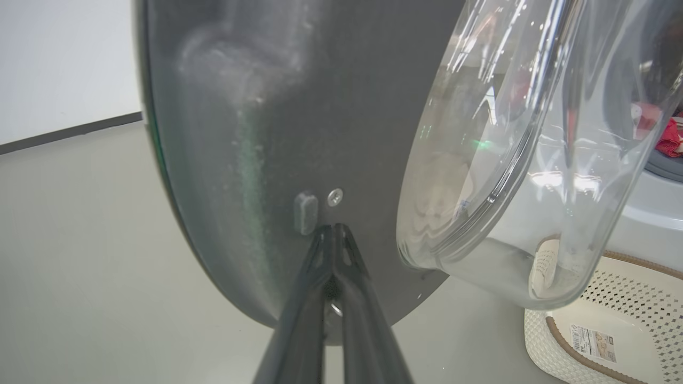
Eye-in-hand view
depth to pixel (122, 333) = 44.3 cm
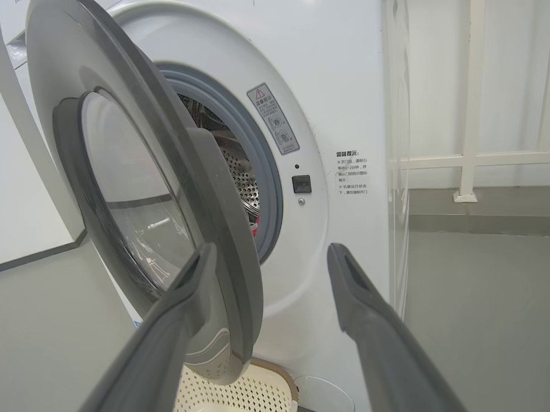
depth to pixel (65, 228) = 125.1 cm
